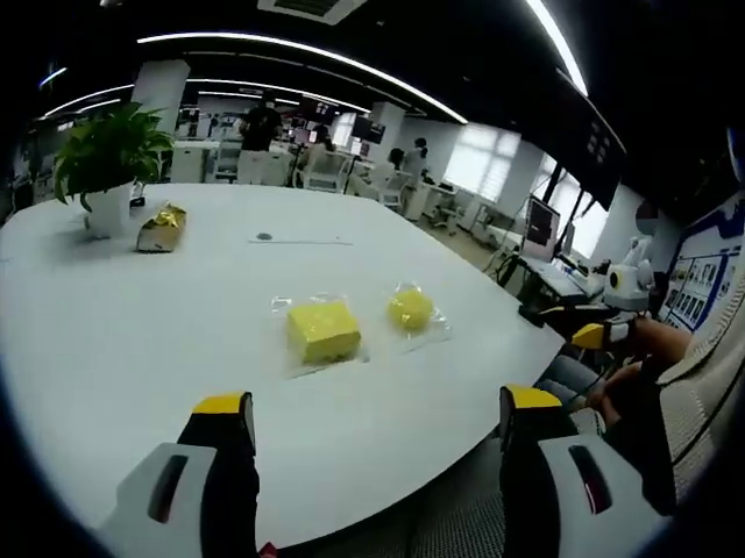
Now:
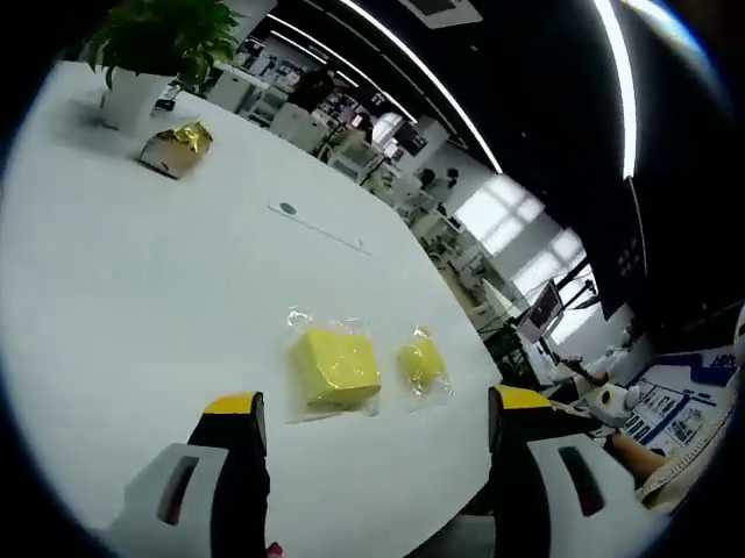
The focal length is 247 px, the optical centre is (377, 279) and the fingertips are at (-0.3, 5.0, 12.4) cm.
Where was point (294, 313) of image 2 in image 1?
[275, 301]
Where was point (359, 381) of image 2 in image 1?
[335, 331]
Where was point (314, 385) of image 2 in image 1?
[302, 345]
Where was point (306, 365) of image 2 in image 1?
[294, 334]
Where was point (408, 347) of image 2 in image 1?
[391, 300]
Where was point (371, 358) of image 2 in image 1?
[347, 314]
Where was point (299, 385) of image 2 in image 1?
[293, 349]
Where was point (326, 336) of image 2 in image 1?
[305, 310]
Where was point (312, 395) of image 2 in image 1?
[302, 354]
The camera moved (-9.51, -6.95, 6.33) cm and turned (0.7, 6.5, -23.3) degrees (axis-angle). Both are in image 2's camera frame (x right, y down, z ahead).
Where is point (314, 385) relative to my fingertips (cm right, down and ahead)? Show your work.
Same point in image 1: (302, 345)
Lens distortion: too large to triangulate
Depth ~ 22.4 cm
Right of the camera ~ -6.2 cm
Down from the camera ~ 10.6 cm
Offset = (right, down, depth) - fingertips = (-6.2, 10.6, 22.4) - (-0.3, 5.0, 12.4) = (-5.9, 5.6, 10.0) cm
If I closed now, would that point be between the fingertips? no
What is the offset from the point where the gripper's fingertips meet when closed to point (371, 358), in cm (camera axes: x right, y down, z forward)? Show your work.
Same point in image 1: (347, 314)
Lens distortion: small
Without the rotation = (347, 314) rotated by (-0.7, -6.5, 23.3) degrees = (306, 297)
Disparity in x = 306 - 371 = -65 px
Pixels from centre = 306 - 377 = -71 px
Depth = (focal length * move right - pixels from centre * move ahead) / disparity = (247 * (-9.51) - (-71) * 6.33) / (-65) = (-2348.97 - (-449.43)) / (-65) = -1899.54 / (-65) = 29.2 cm
Right of the camera ~ -0.6 cm
Down from the camera ~ 9.8 cm
Offset = (right, down, depth) - fingertips = (-0.6, 9.8, 29.2) - (-0.3, 5.0, 12.4) = (-0.3, 4.8, 16.8) cm
If I closed now, would that point be between the fingertips? no
